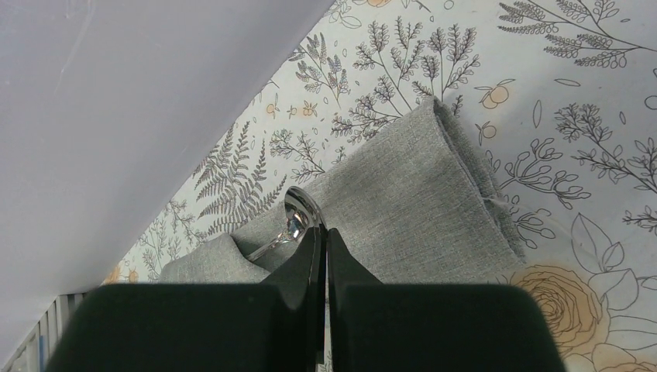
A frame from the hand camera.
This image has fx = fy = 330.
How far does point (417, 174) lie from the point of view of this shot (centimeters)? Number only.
17.7
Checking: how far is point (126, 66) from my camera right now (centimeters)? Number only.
26.9
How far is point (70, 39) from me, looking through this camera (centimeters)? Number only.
23.7
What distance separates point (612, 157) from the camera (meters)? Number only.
0.144
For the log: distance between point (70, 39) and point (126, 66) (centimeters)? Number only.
3.9
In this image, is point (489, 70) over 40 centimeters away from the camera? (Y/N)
N.
